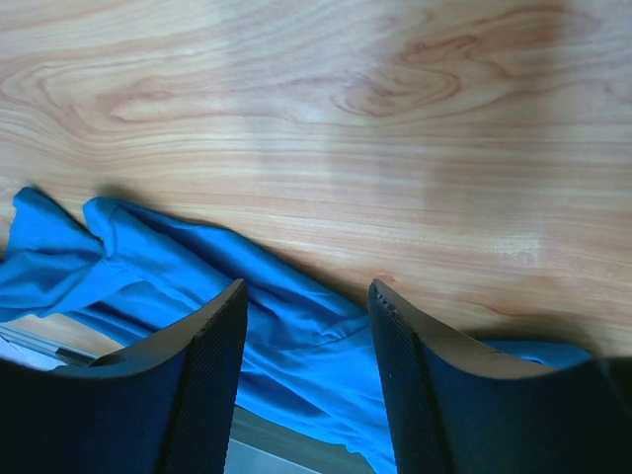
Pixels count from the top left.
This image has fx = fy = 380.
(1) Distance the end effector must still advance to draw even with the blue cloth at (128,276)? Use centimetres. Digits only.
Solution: 6.4
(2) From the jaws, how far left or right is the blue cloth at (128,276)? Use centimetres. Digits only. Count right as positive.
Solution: -12.2
